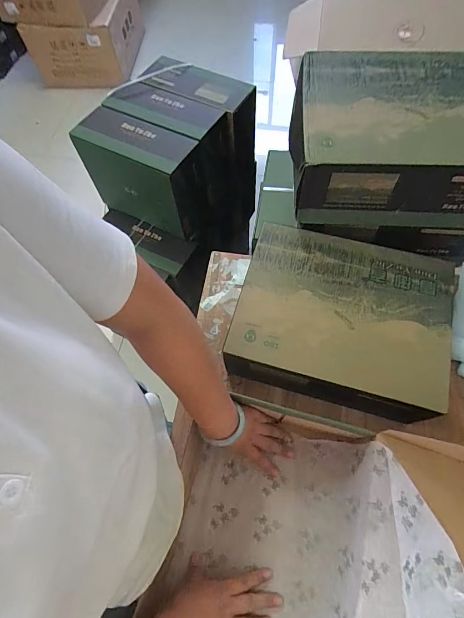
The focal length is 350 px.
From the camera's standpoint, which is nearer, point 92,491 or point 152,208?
point 92,491

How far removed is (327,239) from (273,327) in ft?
0.631

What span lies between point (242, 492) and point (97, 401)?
0.411m

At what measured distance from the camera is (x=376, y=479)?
1.473ft

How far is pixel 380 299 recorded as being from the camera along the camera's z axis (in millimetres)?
554

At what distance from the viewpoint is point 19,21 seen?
77.56 inches

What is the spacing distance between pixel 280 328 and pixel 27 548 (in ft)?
1.329

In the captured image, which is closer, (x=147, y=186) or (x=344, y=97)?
(x=344, y=97)

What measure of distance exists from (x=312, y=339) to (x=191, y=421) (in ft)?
0.813

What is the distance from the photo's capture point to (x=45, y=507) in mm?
202

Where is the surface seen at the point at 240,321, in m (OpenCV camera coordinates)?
(0.013, 0.019, 0.544)

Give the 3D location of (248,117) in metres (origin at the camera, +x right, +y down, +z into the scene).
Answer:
(0.049, -0.553, 1.012)

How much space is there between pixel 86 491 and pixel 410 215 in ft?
1.903

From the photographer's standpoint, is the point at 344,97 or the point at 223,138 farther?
the point at 223,138

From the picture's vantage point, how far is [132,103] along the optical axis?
0.980 metres

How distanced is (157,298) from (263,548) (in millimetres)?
427

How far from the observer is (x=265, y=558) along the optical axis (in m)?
0.523

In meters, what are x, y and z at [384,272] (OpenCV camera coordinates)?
(0.250, -0.060, 0.575)

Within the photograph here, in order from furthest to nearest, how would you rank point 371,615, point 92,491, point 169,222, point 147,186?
point 169,222 → point 147,186 → point 371,615 → point 92,491

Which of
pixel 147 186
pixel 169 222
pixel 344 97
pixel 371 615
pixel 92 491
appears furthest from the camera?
pixel 169 222

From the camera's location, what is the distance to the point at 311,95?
571 millimetres

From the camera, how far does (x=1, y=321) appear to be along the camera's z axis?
20.0cm

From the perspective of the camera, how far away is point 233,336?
53.1cm
